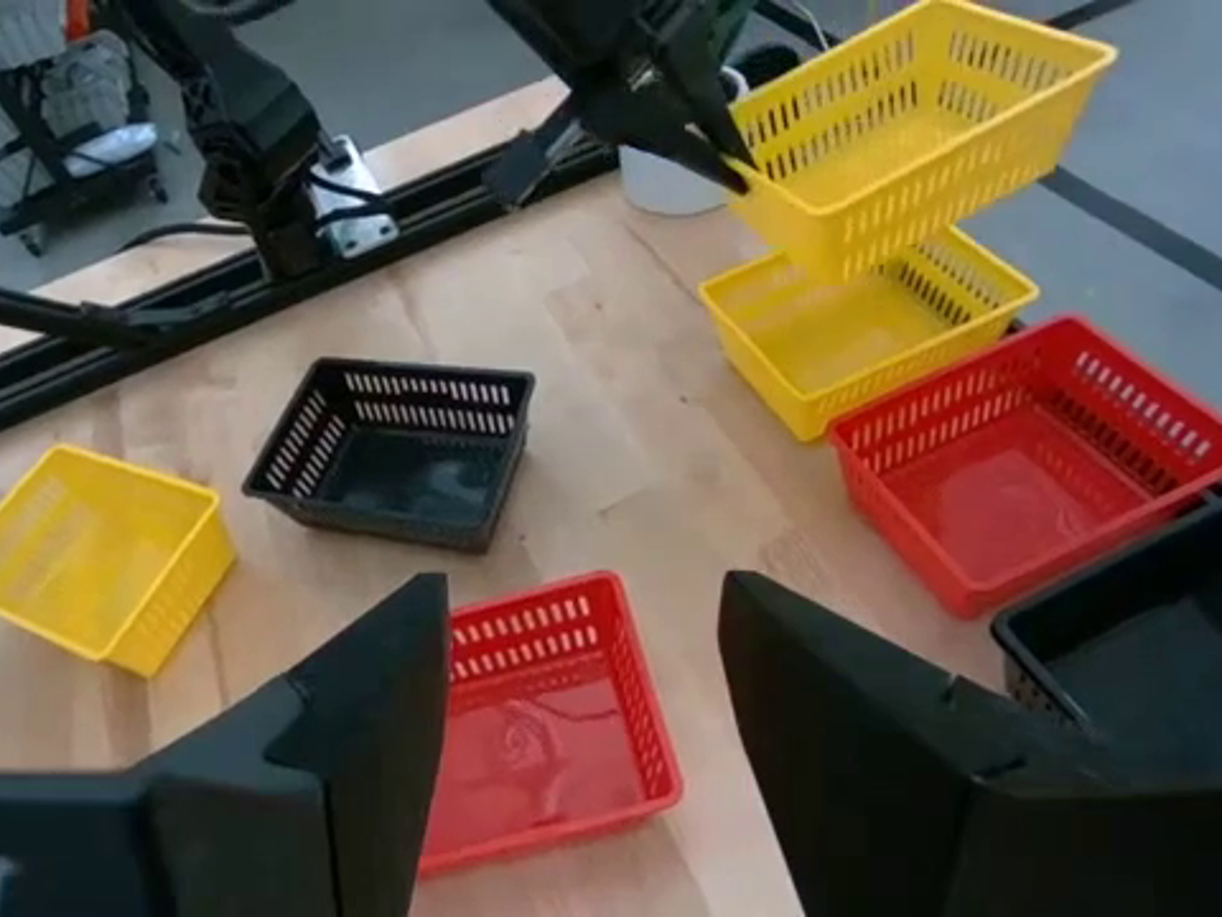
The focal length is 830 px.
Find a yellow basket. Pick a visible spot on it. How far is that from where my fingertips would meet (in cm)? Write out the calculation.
Where the fingertips would meet: pixel (584, 606), depth ~ 10.9 cm
Yellow basket: pixel (98, 559), depth ~ 54.4 cm
Forward = object depth - fingertip depth = 54.4 - 10.9 = 43.5 cm
Right of the fingertips ~ -27.9 cm
Down from the fingertips ~ 4.3 cm
Straight-line distance = sqrt(forward**2 + right**2 + down**2) = sqrt(43.5**2 + (-27.9)**2 + 4.3**2) = 51.9 cm
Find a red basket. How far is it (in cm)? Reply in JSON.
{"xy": [1042, 449], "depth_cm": 43.8}
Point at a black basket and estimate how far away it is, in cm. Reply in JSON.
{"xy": [390, 454], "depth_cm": 54.5}
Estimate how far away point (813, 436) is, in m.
0.471
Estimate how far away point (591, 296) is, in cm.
60.0
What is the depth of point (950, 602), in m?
0.388
